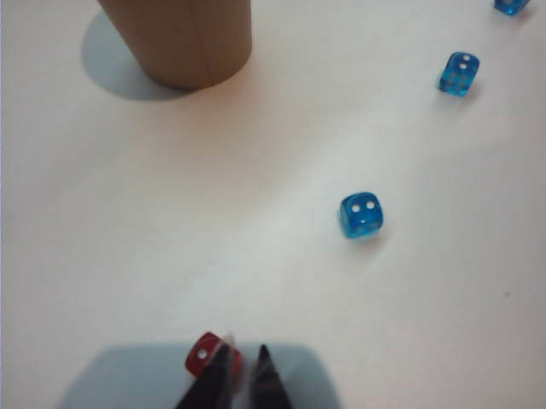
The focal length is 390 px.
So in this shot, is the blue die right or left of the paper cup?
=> right
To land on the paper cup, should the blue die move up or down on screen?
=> up
